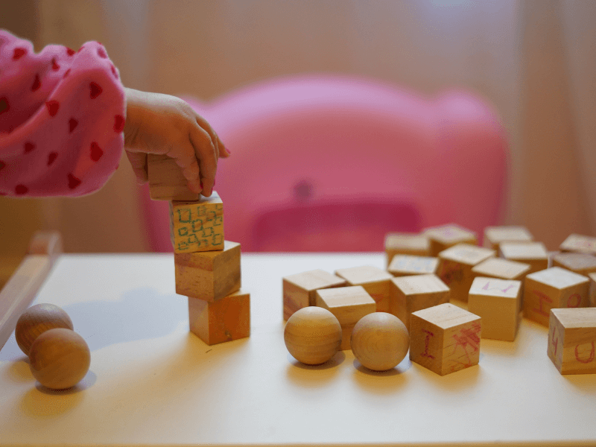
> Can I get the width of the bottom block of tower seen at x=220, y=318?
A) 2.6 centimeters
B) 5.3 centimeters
A
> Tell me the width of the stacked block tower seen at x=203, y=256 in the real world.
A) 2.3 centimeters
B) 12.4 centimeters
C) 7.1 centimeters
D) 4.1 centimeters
D
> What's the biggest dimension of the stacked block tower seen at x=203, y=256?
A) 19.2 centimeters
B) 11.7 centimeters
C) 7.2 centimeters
B
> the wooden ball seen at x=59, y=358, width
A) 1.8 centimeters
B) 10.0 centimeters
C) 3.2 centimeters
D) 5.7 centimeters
C
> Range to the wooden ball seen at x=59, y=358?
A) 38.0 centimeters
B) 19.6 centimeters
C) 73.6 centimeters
A
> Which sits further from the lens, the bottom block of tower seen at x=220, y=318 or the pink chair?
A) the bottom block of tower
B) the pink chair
B
